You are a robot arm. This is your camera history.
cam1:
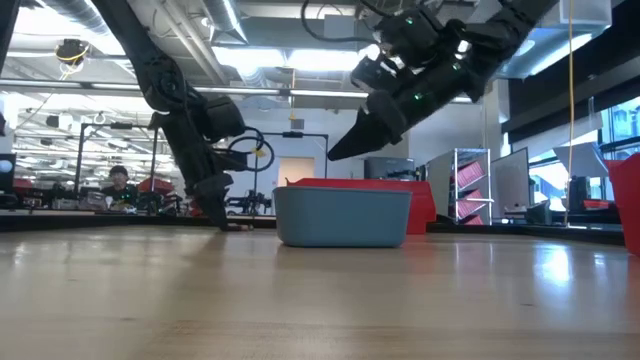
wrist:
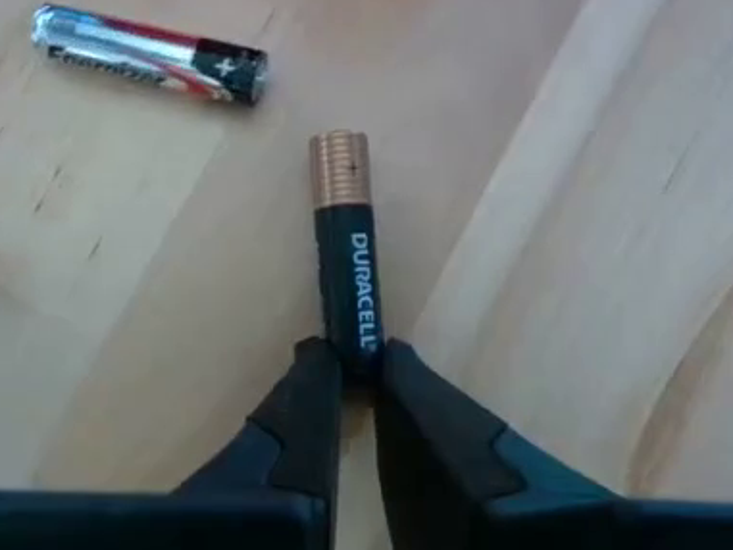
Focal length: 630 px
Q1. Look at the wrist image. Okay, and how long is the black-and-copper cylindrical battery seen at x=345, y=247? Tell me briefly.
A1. It's about 38 millimetres long.

